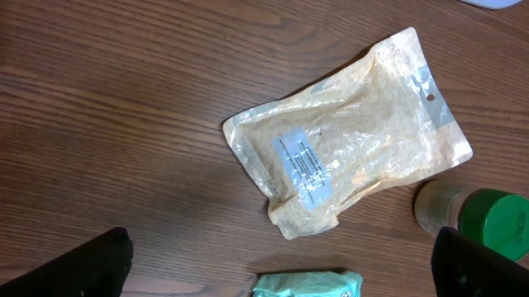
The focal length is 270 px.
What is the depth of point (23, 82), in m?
0.23
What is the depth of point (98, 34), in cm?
24.0
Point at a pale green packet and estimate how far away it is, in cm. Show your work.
Location: (327, 284)
Edge pixels: (256, 284), (360, 284)
Apparent size = 360 - 256 = 104 px
Real size ≈ 11.2 cm
Distance = focal length × real size / apparent size = 270 × 11.2 / 104 = 29.1 cm
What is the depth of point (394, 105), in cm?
28.0
